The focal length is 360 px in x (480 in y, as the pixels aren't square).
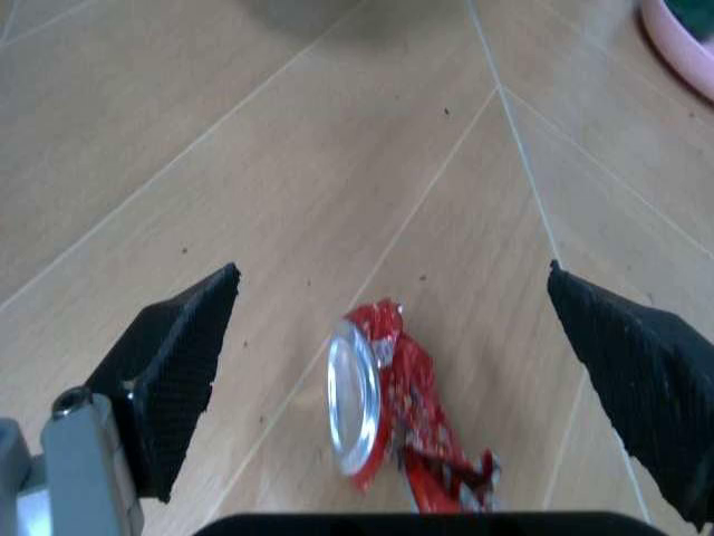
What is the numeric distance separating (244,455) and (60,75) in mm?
250

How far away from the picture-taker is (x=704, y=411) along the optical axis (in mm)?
67

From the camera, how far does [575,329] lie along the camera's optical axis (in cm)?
10.2

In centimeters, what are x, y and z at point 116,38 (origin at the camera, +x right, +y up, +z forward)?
(-18.8, 13.8, 28.4)

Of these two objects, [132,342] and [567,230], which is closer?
[132,342]

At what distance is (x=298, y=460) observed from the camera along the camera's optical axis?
7.52 inches

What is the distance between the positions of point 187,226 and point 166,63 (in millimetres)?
120

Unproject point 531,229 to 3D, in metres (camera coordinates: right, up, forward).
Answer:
(0.140, 0.023, 0.280)

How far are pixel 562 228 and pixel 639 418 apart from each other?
0.767 ft

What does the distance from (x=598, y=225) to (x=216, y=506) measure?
0.316 m

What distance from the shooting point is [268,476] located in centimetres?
18.6

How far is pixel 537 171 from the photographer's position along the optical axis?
306 millimetres

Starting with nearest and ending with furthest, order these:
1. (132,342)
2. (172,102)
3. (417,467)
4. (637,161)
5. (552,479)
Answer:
(132,342)
(417,467)
(552,479)
(172,102)
(637,161)

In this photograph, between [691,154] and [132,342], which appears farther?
[691,154]

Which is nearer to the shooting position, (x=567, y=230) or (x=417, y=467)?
(x=417, y=467)

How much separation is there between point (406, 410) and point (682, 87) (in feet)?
1.490

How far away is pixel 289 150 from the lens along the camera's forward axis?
0.881 ft

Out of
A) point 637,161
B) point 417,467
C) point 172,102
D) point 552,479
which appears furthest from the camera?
point 637,161

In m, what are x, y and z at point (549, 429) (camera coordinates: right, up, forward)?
(0.122, -0.074, 0.221)

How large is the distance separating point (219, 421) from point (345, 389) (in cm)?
7.0

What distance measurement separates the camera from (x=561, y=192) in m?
0.301

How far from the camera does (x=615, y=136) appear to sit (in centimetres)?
34.2

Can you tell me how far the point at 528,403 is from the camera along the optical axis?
22.5 centimetres
